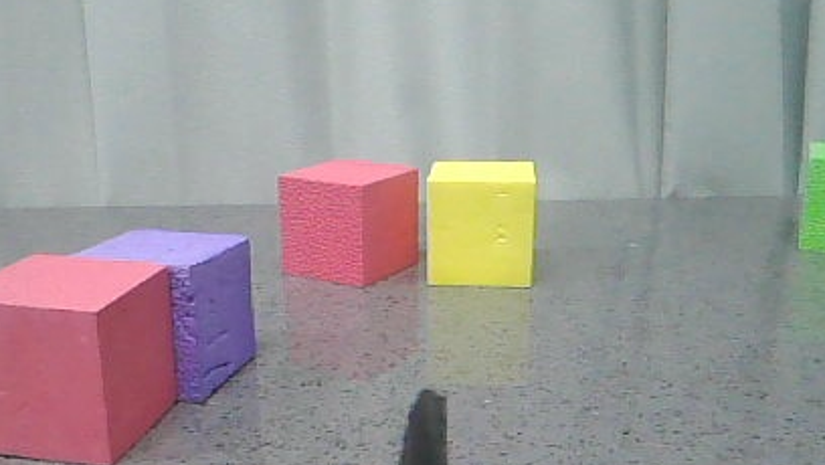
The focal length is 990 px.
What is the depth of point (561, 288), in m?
0.57
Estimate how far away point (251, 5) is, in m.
0.74
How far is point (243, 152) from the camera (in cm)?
77.2
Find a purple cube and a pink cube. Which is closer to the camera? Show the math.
Purple cube: pixel (213, 322), depth ≈ 42.3 cm
Pink cube: pixel (61, 340), depth ≈ 35.1 cm
Comparison: 35.1 < 42.3
Closer to the camera: pink cube
